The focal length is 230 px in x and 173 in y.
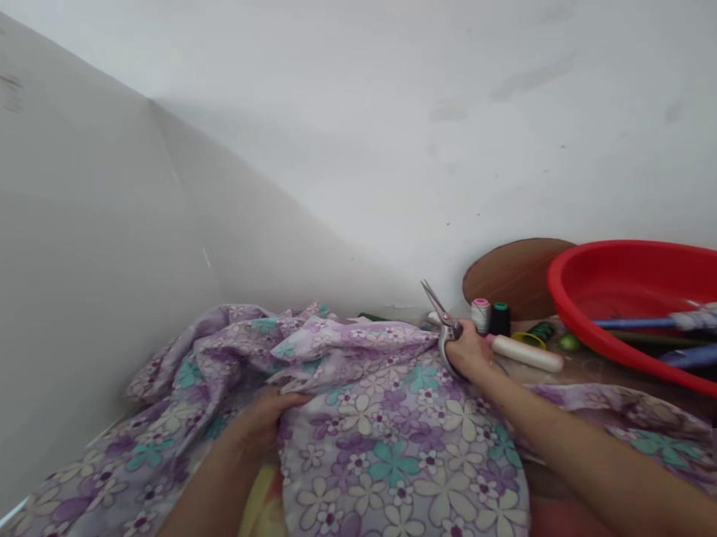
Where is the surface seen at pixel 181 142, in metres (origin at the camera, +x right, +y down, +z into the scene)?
(-0.436, -0.416, 0.587)

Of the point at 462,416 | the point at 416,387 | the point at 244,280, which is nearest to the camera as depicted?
the point at 462,416

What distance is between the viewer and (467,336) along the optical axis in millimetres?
374

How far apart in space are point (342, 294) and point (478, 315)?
0.368m

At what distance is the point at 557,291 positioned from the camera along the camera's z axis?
1.286 ft

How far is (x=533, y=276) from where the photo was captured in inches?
20.87

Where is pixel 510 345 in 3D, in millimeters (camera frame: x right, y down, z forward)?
(299, 202, 452)

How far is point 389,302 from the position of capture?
67.9cm

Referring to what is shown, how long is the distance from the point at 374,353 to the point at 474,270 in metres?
0.331

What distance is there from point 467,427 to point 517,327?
343mm

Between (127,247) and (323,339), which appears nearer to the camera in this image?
(323,339)

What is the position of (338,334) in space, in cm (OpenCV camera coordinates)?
(-3.0, 13.6, 36.4)

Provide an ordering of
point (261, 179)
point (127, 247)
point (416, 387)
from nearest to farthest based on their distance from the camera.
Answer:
point (416, 387) → point (261, 179) → point (127, 247)

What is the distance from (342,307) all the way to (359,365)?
0.337 meters

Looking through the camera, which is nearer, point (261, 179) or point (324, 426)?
point (324, 426)

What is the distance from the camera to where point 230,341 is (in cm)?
43.9

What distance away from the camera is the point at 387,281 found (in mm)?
652

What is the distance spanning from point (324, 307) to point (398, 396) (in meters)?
0.324

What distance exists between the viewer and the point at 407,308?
0.672 meters

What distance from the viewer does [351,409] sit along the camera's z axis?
0.326 meters

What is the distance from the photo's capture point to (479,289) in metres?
0.550

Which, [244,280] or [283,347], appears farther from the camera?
[244,280]

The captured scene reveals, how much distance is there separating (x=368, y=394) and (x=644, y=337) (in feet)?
1.598
